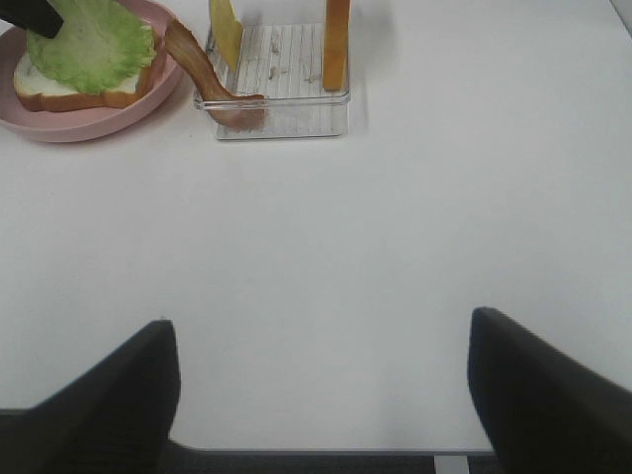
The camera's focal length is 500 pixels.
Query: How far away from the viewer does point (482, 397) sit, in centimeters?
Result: 11.5 cm, roughly.
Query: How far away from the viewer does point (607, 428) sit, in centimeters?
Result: 7.0 cm, roughly.
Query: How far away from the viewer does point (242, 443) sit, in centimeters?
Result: 30.8 cm, roughly.
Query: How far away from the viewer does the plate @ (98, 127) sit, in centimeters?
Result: 43.5 cm, roughly.
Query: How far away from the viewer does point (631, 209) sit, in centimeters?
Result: 37.6 cm, roughly.
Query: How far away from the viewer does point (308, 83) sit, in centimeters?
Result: 48.0 cm, roughly.
